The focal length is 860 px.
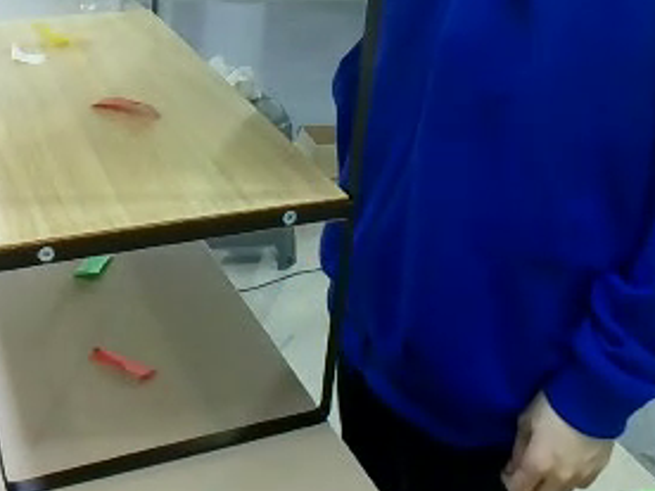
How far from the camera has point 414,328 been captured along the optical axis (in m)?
0.60

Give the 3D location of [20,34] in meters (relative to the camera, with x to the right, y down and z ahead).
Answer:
(-0.259, -0.179, 0.675)

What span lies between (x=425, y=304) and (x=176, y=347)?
0.18 meters

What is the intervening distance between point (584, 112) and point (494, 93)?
2.30 inches

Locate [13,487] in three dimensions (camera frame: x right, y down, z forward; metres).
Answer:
(-0.183, 0.138, 0.458)

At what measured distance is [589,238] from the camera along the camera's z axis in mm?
505

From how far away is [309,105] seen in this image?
3.58 m

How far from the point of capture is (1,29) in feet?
2.25

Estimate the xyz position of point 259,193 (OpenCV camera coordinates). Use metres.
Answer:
(-0.036, -0.028, 0.455)

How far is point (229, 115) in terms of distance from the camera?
553 mm

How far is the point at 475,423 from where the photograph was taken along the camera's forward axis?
62.9 cm

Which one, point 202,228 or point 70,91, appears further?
point 70,91

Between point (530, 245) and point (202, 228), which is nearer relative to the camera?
point (202, 228)

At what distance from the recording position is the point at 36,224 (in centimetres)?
40.3

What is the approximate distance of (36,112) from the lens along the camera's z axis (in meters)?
0.53

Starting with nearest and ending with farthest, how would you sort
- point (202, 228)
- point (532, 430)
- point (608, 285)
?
point (202, 228), point (608, 285), point (532, 430)

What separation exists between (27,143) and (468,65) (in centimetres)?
26.9

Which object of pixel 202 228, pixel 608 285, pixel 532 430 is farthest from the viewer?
pixel 532 430

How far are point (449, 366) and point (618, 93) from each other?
9.23 inches

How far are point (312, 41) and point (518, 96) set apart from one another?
3.77m

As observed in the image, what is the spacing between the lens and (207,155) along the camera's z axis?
1.613 ft

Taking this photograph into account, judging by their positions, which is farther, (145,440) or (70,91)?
(70,91)

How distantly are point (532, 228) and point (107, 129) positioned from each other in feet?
0.89
